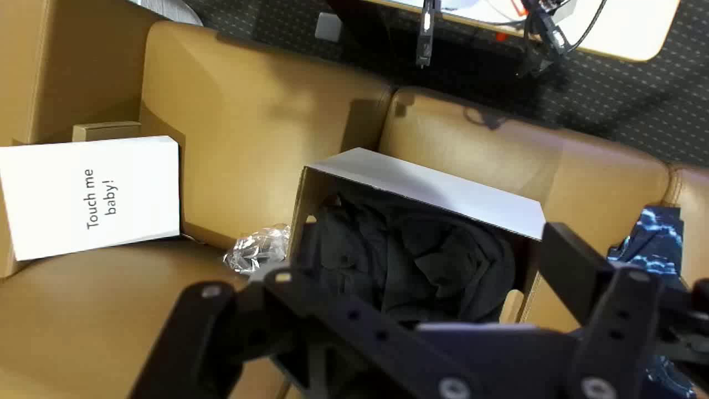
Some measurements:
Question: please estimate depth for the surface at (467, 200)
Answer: 66.8 centimeters.

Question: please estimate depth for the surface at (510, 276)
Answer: 64.1 centimeters.

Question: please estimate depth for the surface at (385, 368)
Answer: 7.6 centimeters.

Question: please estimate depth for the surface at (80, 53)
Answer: 78.4 centimeters.

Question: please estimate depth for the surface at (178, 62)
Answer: 92.5 centimeters.

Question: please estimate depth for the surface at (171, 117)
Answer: 95.1 centimeters.

